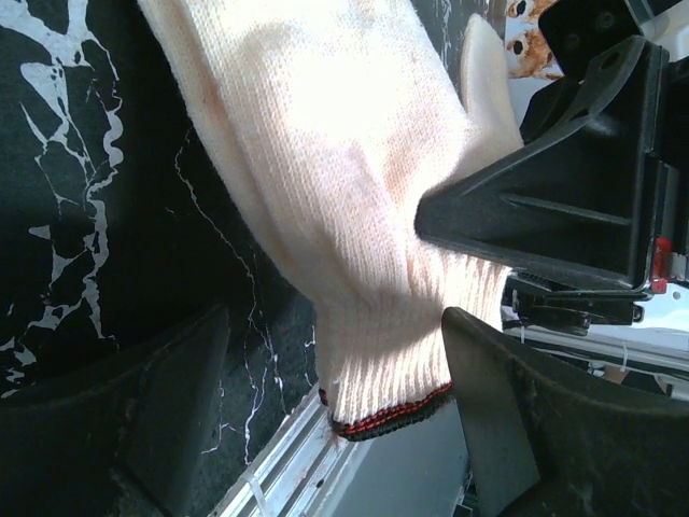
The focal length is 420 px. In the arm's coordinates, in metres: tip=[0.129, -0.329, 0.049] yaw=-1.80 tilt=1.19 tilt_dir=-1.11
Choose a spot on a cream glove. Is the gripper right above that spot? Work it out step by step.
Cream glove: at (328, 115)
Spot straight below the gripper: (334, 315)
Error right in the picture ≈ -0.019 m
Error up in the picture ≈ 0.065 m
Picture right, in the arm's axes = (cos(yaw), sin(yaw)) = (cos(-1.80), sin(-1.80)) = (-0.227, -0.974)
Picture up, in the arm's axes = (-sin(yaw), cos(yaw)) = (0.974, -0.227)
Move = error right · picture right + error up · picture up = -0.019 · (-0.227, -0.974) + 0.065 · (0.974, -0.227) = (0.068, 0.004) m
New position = tip + move = (0.129, -0.329) + (0.068, 0.004) = (0.197, -0.325) m
Length of the move = √(0.068² + 0.004²) = 0.068 m
Lined up (within 0.02 m)? 0.068 ≥ 0.02, so no
